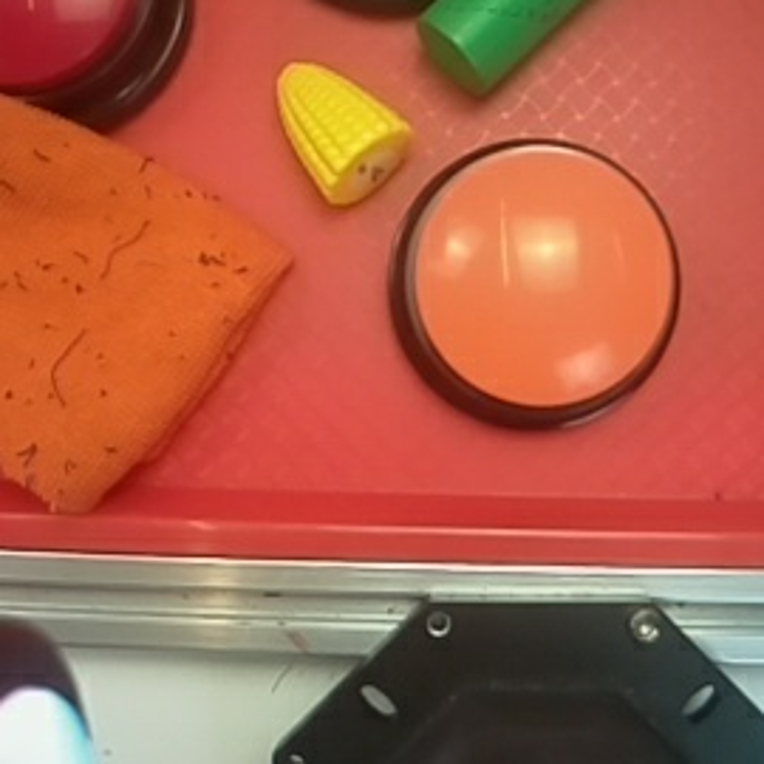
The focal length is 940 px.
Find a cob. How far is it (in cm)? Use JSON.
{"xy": [343, 131], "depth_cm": 25.9}
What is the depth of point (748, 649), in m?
0.277
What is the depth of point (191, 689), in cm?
27.9
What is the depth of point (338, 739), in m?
0.265
